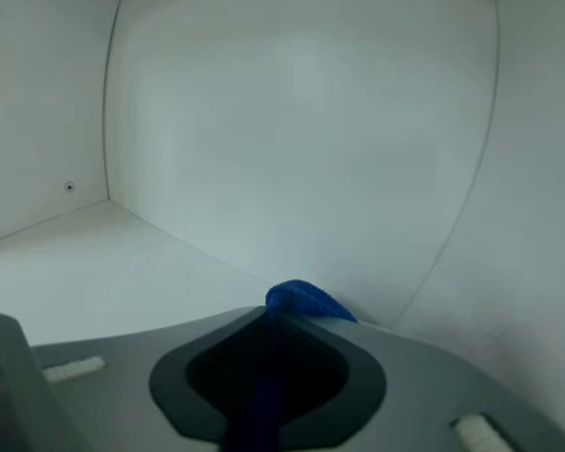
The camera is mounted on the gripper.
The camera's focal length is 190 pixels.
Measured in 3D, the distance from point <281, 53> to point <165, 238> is eight inches.
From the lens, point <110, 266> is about five inches away.
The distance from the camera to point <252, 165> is five inches.
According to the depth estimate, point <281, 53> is four inches from the camera.
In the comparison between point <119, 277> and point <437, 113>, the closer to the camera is point <437, 113>.
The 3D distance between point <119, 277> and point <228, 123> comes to six inches.
